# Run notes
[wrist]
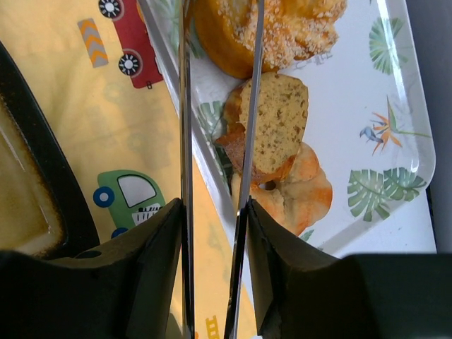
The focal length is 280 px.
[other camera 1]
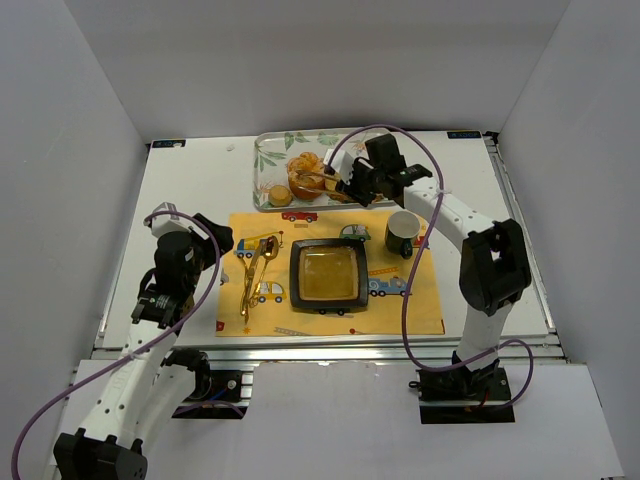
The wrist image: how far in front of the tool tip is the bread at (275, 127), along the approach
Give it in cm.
11.3 cm
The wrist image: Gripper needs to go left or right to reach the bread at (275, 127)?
right
